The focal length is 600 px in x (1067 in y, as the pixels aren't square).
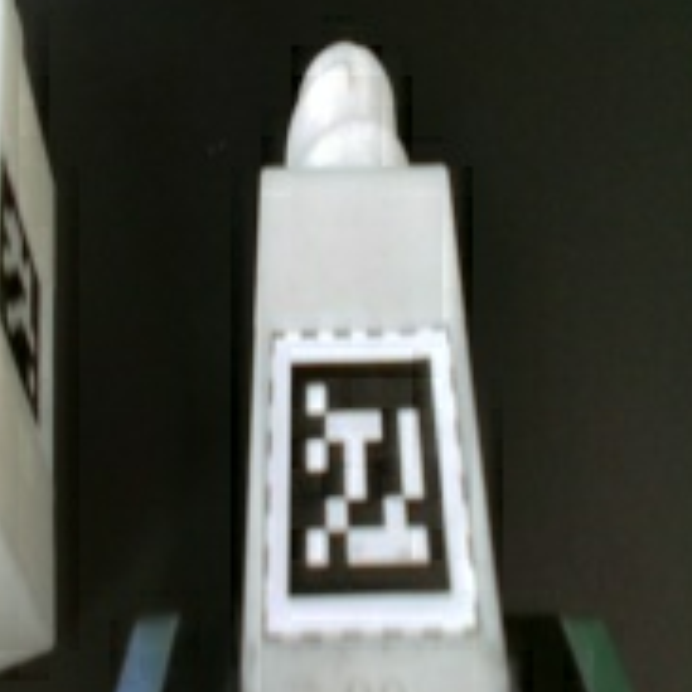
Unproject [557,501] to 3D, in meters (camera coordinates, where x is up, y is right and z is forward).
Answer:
(-0.016, 0.039, 0.111)

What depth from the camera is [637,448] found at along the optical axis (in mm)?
116

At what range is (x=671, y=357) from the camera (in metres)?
0.125

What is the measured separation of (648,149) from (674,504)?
0.057 m

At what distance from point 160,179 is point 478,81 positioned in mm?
80

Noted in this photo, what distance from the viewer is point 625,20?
0.166 meters

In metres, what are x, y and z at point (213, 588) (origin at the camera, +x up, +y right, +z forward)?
(-0.023, -0.022, 0.101)

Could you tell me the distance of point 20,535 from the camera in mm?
84

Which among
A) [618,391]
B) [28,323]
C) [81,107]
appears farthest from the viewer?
[81,107]

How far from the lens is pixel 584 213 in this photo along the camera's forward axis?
138mm

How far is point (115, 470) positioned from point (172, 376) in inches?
0.58

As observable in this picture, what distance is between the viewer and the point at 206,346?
4.67 inches

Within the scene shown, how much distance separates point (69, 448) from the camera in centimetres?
10.8

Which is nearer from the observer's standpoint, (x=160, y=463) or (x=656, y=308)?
(x=160, y=463)

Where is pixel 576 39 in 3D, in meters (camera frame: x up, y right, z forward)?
(0.046, 0.061, 0.161)

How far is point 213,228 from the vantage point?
0.426 feet

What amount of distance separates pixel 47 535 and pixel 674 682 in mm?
104

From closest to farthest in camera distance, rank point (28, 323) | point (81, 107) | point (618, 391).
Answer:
point (28, 323) < point (618, 391) < point (81, 107)

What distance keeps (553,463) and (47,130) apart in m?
0.119

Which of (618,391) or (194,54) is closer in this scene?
(618,391)

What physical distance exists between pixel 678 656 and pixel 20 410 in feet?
0.356

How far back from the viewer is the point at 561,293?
0.424ft

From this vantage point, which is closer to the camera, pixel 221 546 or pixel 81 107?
pixel 221 546
